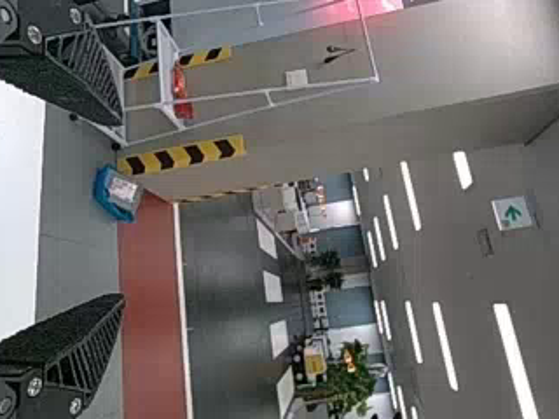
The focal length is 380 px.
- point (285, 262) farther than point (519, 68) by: 7.97 m.
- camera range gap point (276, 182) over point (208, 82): 0.54 m.
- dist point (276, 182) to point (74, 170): 1.42 m.
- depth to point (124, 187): 2.11 m.
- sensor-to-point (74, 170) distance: 1.87 m.
